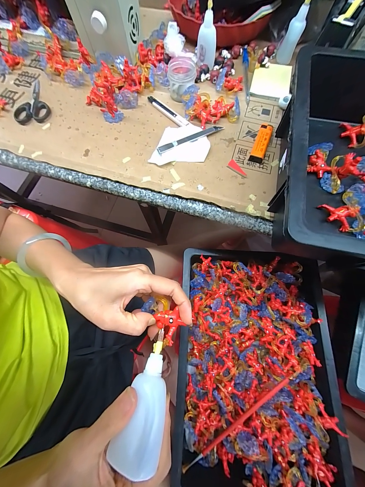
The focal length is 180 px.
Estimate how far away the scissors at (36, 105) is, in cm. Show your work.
Edges: (40, 83), (14, 119)
True span parallel to the image plane ≈ 8.8 cm
Apparent span = √((40 - 14)² + (119 - 83)²) = 44 px
Depth = focal length × true span / apparent span = 180 × 8.8 / 44 = 36.0 cm
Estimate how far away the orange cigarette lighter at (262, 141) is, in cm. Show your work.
Edges: (267, 124), (254, 162)
True span parallel to the image plane ≈ 7.2 cm
Apparent span = √((267 - 254)² + (162 - 124)²) = 40 px
Depth = focal length × true span / apparent span = 180 × 7.2 / 40 = 32.4 cm
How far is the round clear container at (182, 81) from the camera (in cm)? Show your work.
Edges: (181, 56), (181, 102)
True span parallel to the image plane ≈ 8.8 cm
Apparent span = 102 - 56 = 46 px
Depth = focal length × true span / apparent span = 180 × 8.8 / 46 = 34.4 cm
